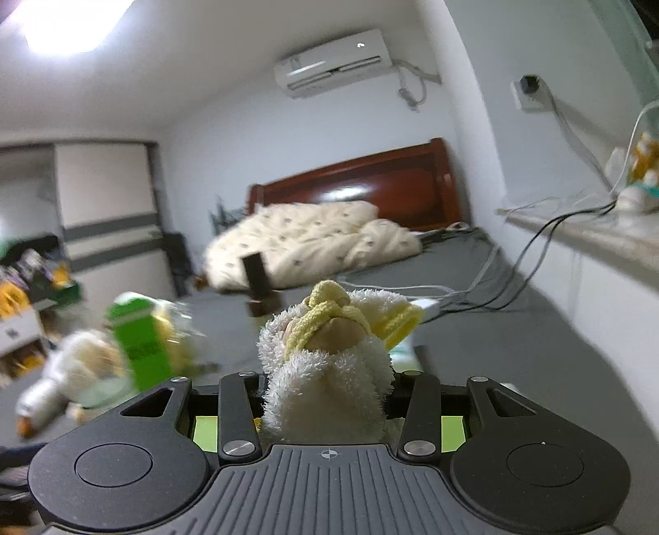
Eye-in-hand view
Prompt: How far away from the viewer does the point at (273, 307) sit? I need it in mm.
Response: 366 millimetres

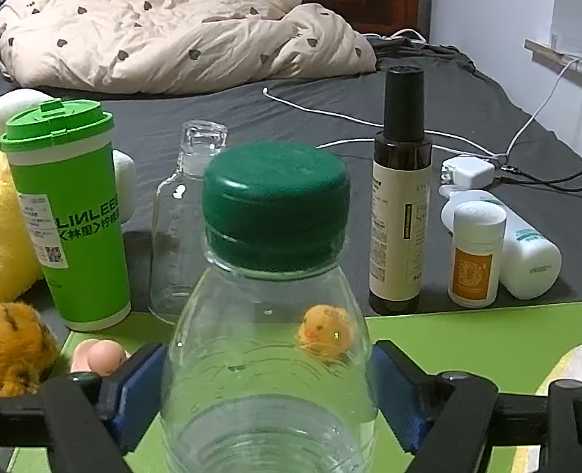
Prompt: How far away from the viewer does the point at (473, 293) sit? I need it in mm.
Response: 434 millimetres

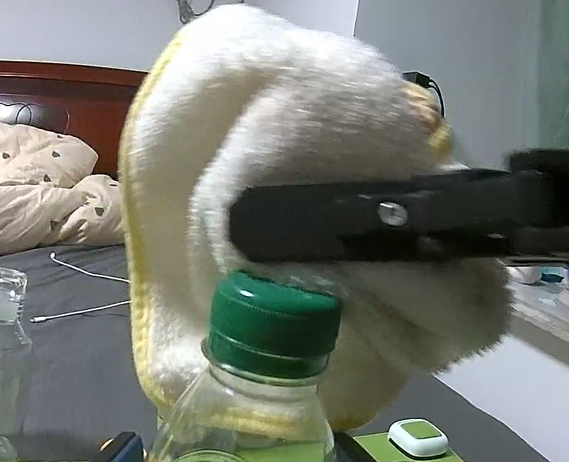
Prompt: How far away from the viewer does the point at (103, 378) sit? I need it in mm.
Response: 525 millimetres

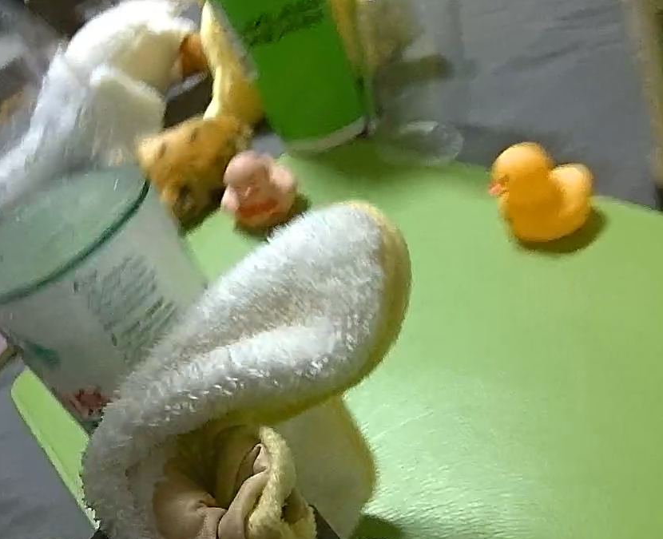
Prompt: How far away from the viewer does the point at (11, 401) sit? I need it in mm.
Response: 318 millimetres

